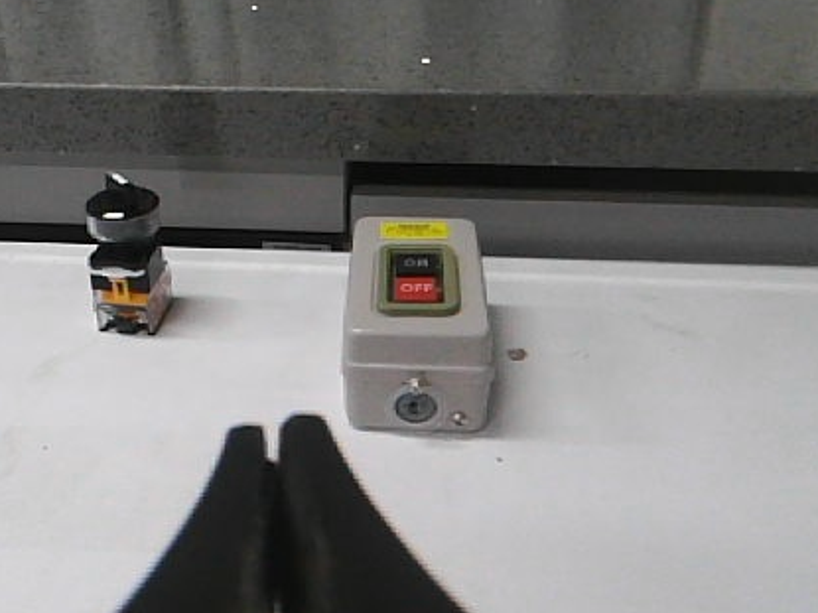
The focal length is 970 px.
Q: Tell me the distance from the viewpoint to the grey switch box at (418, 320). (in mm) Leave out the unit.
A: 381
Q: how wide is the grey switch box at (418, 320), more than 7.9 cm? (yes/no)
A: No
